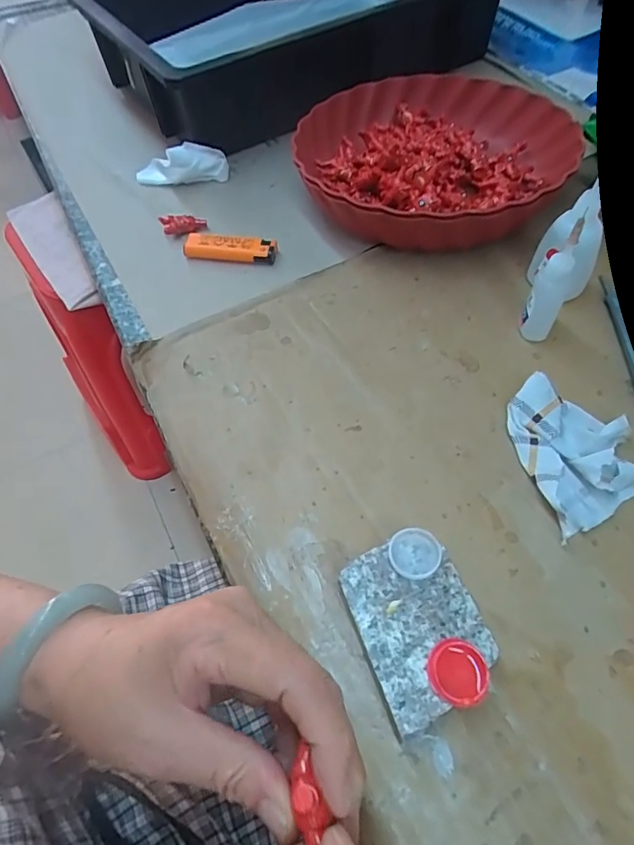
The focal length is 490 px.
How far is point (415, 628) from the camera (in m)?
0.245
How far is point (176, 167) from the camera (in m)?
0.481
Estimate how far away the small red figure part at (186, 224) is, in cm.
45.1
